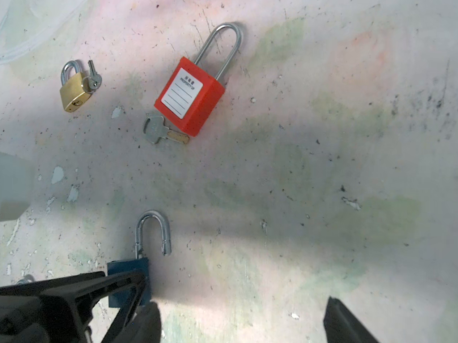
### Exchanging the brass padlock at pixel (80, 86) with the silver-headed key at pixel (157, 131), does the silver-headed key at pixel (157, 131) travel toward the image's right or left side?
Left

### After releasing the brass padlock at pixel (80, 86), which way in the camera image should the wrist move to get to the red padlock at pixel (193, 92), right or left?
Right

